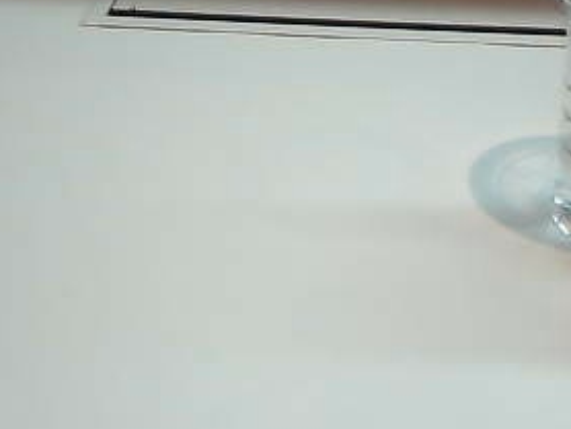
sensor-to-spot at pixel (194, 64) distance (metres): 0.540
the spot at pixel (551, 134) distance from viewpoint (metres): 0.478
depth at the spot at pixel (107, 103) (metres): 0.496
